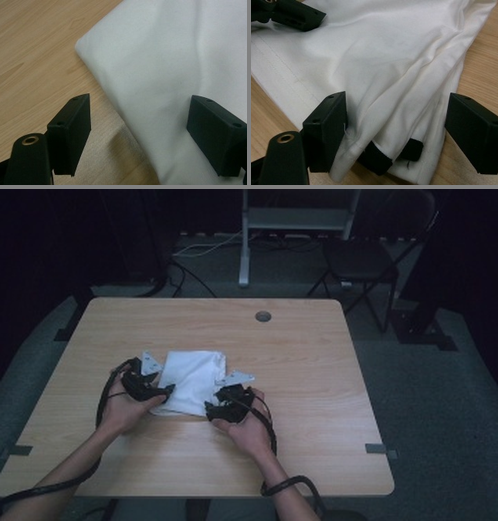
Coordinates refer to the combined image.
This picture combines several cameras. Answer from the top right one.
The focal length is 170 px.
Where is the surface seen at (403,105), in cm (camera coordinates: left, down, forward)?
(-1.5, 0.6, 8.5)

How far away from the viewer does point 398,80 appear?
92 mm

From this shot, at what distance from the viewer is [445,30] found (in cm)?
12.0

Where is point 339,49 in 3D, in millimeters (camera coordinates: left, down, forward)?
(25, -31, 122)

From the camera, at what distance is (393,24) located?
13.2 centimetres

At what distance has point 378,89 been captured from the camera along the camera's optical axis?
0.09m

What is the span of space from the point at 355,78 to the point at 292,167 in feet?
0.19

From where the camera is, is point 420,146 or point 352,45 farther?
point 352,45

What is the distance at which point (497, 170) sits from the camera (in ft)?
0.21

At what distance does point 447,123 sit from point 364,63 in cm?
5.8

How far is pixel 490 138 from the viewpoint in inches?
2.37

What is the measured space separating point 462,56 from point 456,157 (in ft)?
0.22

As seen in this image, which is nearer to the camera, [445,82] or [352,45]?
[445,82]

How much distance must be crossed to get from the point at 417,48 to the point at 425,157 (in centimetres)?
6.5

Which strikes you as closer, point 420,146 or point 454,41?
point 420,146

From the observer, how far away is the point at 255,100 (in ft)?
0.43

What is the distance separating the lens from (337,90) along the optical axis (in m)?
0.10
